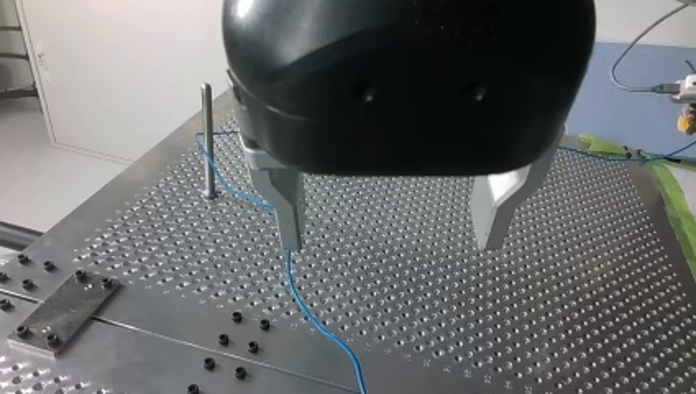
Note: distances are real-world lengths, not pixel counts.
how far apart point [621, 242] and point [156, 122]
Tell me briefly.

roughly 1.57 meters

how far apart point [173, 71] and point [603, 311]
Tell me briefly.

roughly 1.51 meters

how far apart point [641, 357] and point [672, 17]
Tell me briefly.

roughly 1.13 meters

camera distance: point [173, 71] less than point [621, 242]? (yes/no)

No

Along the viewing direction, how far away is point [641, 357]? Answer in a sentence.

I'd say 0.54 meters.

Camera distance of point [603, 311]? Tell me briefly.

0.59 meters.

